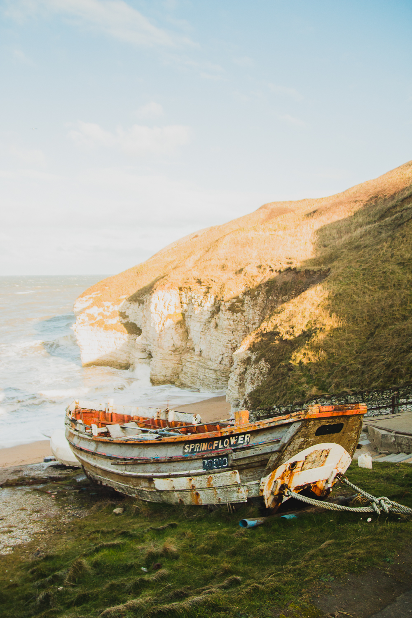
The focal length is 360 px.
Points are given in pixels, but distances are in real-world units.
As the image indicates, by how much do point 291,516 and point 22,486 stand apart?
40.7ft

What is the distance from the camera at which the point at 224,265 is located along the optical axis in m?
38.4

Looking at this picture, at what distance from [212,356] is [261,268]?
31.8ft

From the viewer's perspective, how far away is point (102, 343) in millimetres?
42406

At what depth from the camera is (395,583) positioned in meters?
5.62

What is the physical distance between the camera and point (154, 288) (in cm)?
3831

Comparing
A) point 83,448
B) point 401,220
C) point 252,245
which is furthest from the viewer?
point 252,245

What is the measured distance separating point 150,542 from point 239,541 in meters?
2.46

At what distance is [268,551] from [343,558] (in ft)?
4.99

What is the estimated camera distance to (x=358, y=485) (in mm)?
9445

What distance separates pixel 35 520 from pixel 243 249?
34670 millimetres

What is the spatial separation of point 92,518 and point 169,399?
19.2 meters

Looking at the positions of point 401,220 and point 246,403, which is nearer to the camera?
point 246,403

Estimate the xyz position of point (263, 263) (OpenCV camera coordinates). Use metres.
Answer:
(5.63, -4.46, 35.44)

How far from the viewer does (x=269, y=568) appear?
6586 mm

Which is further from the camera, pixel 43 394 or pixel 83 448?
pixel 43 394

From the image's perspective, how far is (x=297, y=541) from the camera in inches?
290

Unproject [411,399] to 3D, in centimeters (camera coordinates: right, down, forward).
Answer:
(827, 362, 1455)

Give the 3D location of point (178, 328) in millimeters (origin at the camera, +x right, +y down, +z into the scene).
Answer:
(-2701, 1929, 35656)

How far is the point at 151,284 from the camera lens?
45.1 meters

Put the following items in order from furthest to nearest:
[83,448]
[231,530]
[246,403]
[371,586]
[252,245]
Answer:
[252,245], [246,403], [83,448], [231,530], [371,586]

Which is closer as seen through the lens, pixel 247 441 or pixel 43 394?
pixel 247 441

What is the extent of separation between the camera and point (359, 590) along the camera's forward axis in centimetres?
555
